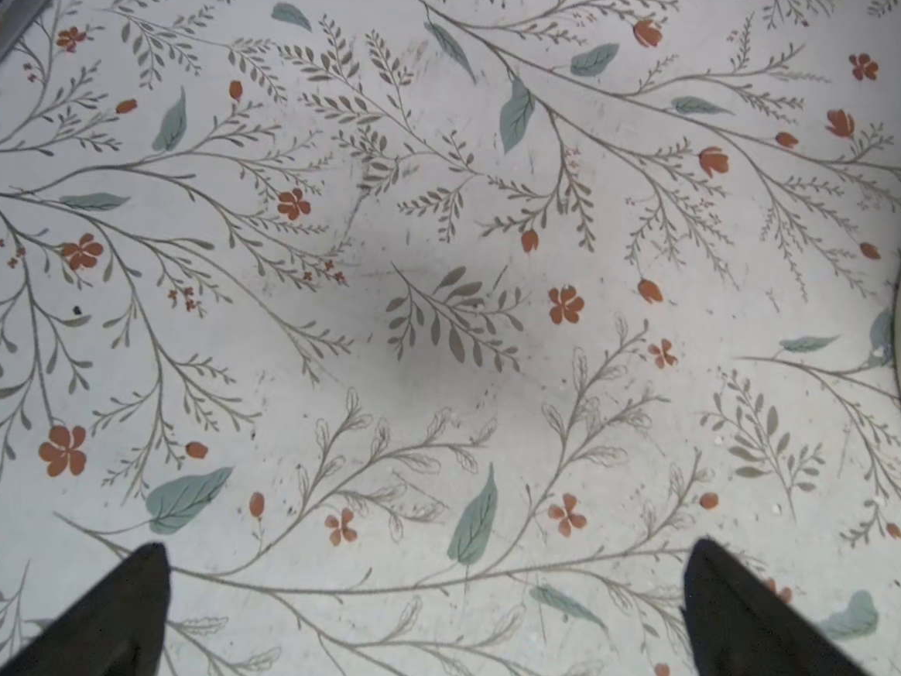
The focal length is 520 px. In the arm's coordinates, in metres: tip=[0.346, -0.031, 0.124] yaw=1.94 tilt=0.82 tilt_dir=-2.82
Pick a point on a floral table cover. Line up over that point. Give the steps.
Floral table cover: at (379, 276)
Where the gripper would land: (403, 529)
Gap right in the picture ≈ -0.011 m
Gap up in the picture ≈ 0.094 m
Picture right, in the arm's axes = (cos(yaw), sin(yaw)) = (cos(1.94), sin(1.94)) = (-0.361, 0.933)
Picture up, in the arm's axes = (-sin(yaw), cos(yaw)) = (-0.933, -0.361)
Move = gap right · picture right + gap up · picture up = -0.011 · (-0.361, 0.933) + 0.094 · (-0.933, -0.361) = (-0.084, -0.044) m
Goal = tip + move = (0.346, -0.031) + (-0.084, -0.044) = (0.262, -0.075) m
Length of the move = √((-0.084)² + (-0.044)²) = 0.095 m
Lined up before moving (within 0.02 m)? 0.095 ≥ 0.02, so no
